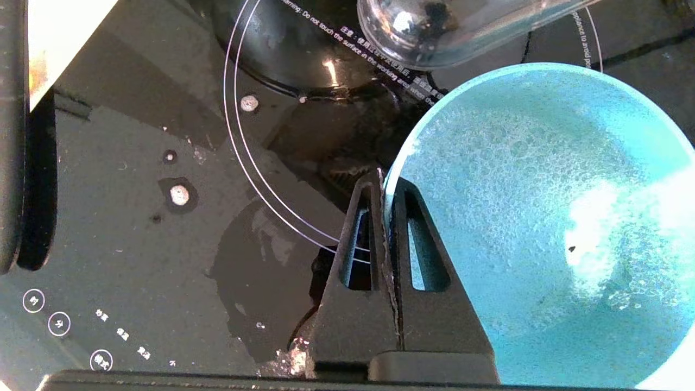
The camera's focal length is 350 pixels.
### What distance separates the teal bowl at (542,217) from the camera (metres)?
About 0.163m from the camera.

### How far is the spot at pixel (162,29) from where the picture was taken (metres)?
That's 0.200m.

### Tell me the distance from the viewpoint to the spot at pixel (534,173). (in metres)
I'd estimate 0.160m.

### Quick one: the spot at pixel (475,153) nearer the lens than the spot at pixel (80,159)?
Yes

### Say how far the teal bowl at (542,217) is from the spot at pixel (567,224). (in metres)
About 0.011m, straight-line.

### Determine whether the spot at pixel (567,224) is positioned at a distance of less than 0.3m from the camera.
Yes

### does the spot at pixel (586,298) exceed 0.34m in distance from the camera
No

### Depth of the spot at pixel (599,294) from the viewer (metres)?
Its depth is about 0.153m.

